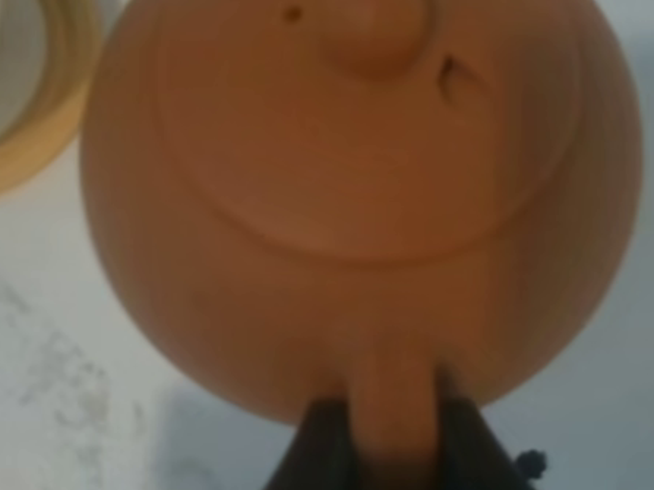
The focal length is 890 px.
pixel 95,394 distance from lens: 20.1 cm
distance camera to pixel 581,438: 21.0 cm
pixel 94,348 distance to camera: 20.2 cm
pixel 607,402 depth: 21.1 cm
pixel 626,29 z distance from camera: 22.3 cm
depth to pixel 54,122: 20.3 cm
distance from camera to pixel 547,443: 20.9 cm
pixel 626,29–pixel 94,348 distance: 15.1 cm
